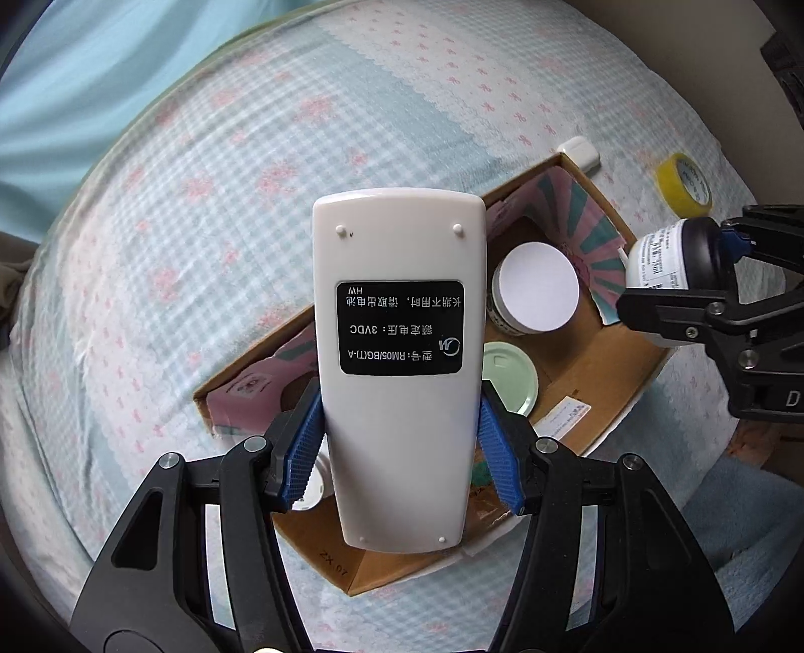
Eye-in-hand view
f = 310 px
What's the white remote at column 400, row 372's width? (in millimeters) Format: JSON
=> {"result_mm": 54}
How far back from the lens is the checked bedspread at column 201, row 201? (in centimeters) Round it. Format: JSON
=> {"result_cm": 29}
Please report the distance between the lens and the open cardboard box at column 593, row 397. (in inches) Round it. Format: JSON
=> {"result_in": 7}
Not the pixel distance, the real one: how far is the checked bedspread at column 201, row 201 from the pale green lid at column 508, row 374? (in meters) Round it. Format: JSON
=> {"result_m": 0.36}
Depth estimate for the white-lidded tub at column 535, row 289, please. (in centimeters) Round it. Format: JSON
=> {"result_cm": 21}
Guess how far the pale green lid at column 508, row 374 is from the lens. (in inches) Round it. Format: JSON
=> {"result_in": 9}
